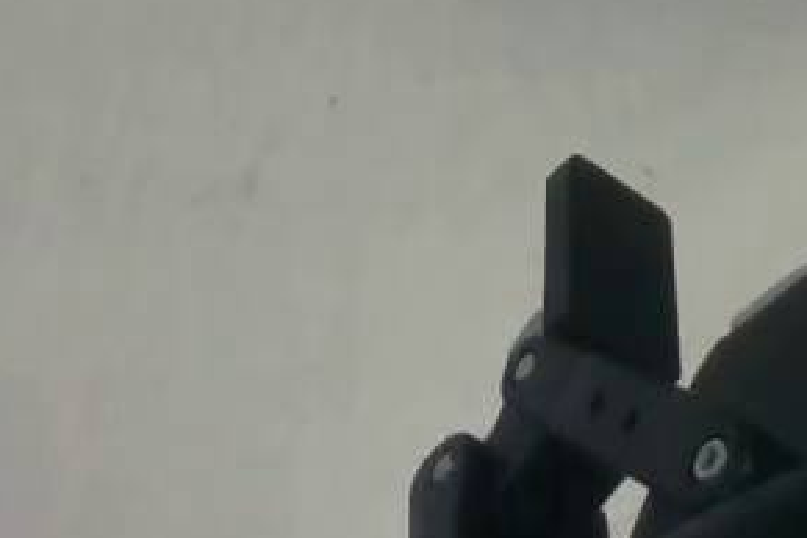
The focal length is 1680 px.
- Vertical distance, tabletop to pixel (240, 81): 0.0 cm
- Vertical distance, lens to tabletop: 50.7 cm
